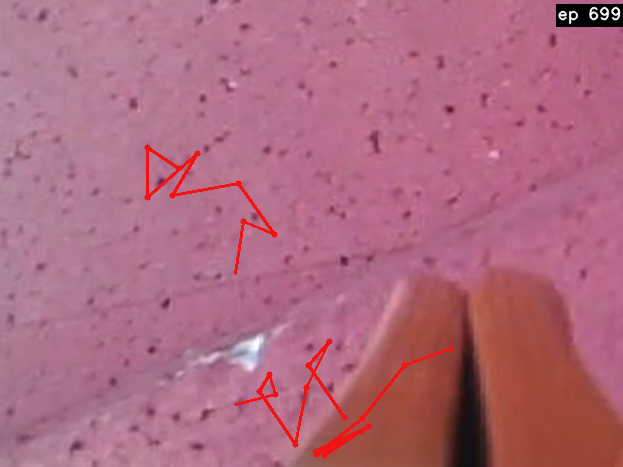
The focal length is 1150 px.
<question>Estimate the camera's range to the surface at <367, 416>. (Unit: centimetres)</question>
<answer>Approximately 9.0 centimeters.</answer>
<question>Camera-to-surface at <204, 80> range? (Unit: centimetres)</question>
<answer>Approximately 24.0 centimeters.</answer>
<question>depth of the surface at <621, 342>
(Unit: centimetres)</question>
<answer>Approximately 16.7 centimeters.</answer>
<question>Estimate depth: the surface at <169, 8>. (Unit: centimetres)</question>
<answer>Approximately 24.0 centimeters.</answer>
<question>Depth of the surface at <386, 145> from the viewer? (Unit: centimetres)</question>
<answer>Approximately 22.9 centimeters.</answer>
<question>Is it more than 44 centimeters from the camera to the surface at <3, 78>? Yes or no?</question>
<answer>No.</answer>
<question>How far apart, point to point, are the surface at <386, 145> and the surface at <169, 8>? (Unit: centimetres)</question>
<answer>Approximately 5.4 centimeters.</answer>
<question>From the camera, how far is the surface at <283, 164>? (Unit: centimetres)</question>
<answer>Approximately 23.7 centimeters.</answer>
